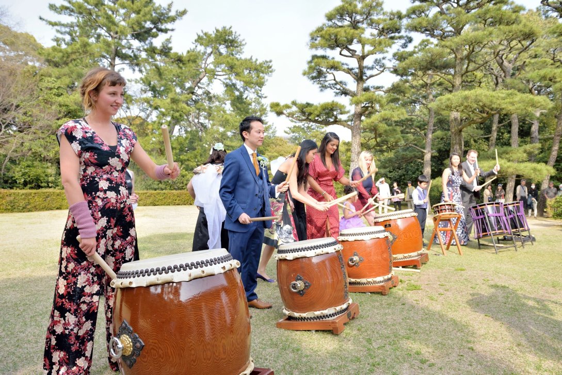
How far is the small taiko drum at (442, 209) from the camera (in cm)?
587.1
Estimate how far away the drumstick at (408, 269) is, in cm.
489.8
